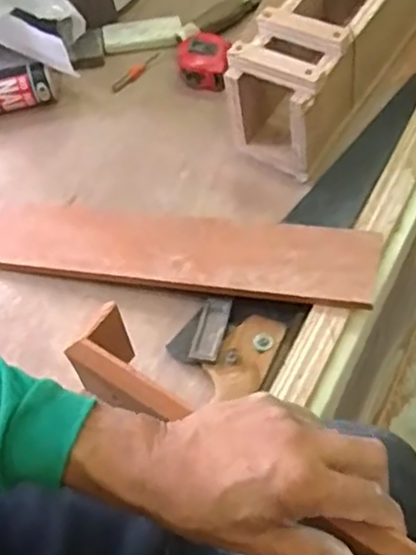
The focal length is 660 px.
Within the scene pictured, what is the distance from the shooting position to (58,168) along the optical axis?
79.2cm

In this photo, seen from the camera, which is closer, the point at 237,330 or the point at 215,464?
the point at 215,464

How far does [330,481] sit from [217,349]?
308 millimetres

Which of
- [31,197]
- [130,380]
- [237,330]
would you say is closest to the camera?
[130,380]

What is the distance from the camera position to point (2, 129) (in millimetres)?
833

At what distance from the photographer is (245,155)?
781 mm

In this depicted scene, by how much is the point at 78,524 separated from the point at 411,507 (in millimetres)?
253

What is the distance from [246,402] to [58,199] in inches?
17.83

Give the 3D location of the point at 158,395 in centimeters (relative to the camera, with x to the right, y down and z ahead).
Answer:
(-3.3, 8.1, 44.4)

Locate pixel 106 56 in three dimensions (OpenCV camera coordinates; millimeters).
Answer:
(-129, -279, 869)

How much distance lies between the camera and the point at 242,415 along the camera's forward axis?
1.283 ft

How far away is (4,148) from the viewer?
2.693 feet

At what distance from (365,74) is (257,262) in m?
0.265

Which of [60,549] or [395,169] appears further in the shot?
[395,169]

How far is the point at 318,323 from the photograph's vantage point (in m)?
0.638

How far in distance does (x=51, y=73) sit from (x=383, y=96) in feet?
1.347

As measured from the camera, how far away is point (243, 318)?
67.6cm

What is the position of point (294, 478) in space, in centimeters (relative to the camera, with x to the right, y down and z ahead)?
(4.7, 10.9, 34.8)

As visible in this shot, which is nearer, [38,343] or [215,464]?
[215,464]

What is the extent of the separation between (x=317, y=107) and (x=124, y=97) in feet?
0.939

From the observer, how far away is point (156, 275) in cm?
68.5

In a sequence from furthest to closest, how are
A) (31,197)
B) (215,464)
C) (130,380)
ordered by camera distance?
1. (31,197)
2. (130,380)
3. (215,464)

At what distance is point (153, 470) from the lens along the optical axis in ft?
1.217
